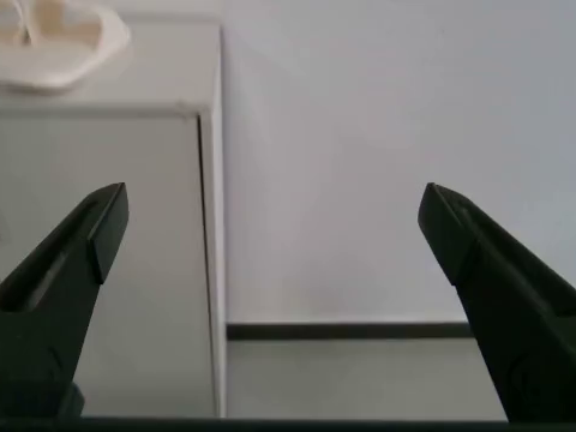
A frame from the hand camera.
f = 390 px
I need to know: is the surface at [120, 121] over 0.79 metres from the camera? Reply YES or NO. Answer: NO.
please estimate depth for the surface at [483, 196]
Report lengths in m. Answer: 0.769 metres.
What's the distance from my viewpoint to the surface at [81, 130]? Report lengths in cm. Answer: 35.1 centimetres.
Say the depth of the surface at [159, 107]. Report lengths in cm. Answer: 34.8 centimetres.
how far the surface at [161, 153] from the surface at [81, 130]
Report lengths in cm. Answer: 7.7 centimetres.
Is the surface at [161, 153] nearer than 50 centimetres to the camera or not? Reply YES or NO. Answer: YES.
